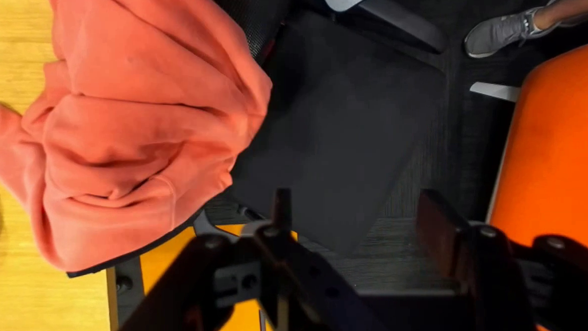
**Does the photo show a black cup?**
no

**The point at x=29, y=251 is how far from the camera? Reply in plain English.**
About 0.570 metres.

